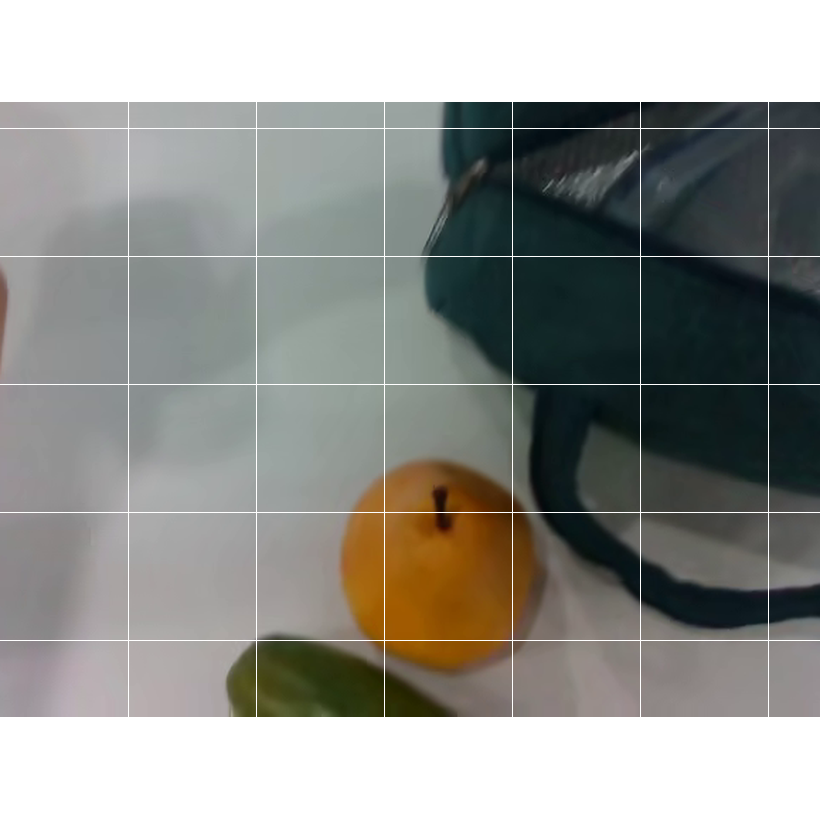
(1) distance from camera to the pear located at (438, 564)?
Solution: Approx. 0.284 meters
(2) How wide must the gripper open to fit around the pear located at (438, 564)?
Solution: Approx. 0.072 meters
